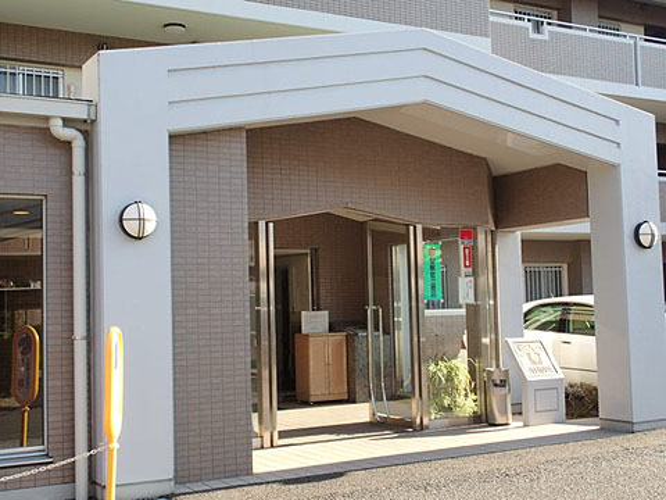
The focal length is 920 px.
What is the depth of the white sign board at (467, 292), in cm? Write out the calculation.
Edge pixels: (465, 276), (465, 304)
Physical span ≈ 30.6 cm
Span in pixels = 304 − 276 = 28 px
Distance from the camera = focal length × physical span / span in pixels = 920 × 30.6 / 28 = 1005.4 cm
